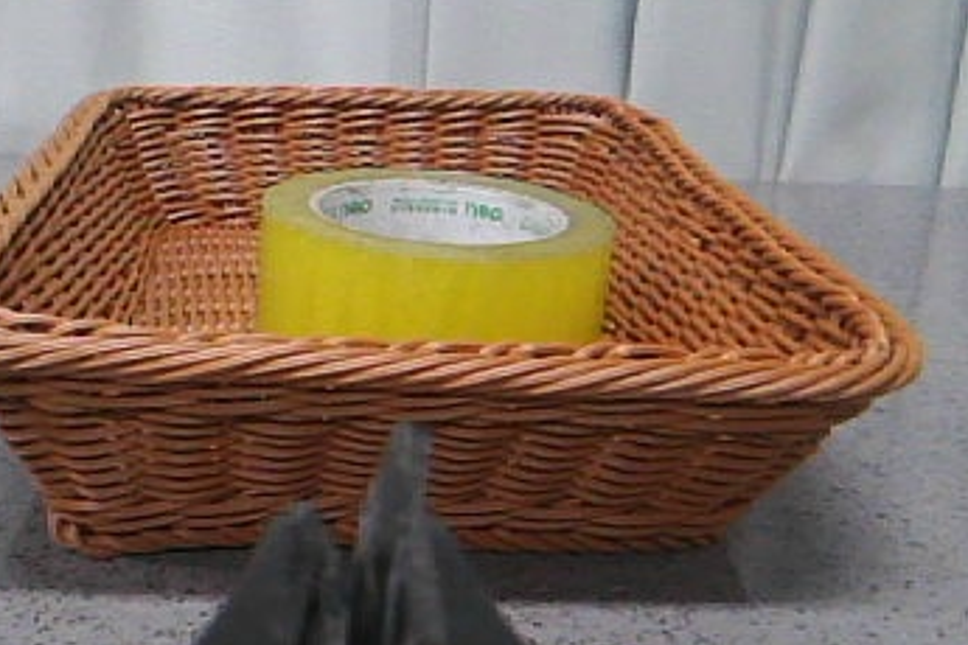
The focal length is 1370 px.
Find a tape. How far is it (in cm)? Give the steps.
Pixel: (388, 253)
Endpoints: (262, 249), (607, 260)
Size in pixels = √((607 - 262)² + (260 - 249)²) = 345 px
Physical size ≈ 10.3 cm
Depth = focal length × physical size / size in pixels = 1370 × 10.3 / 345 = 40.9 cm
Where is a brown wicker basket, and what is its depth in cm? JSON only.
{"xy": [744, 394], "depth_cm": 30.5}
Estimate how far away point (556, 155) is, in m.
0.619
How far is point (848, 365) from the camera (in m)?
0.315
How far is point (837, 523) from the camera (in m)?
0.382
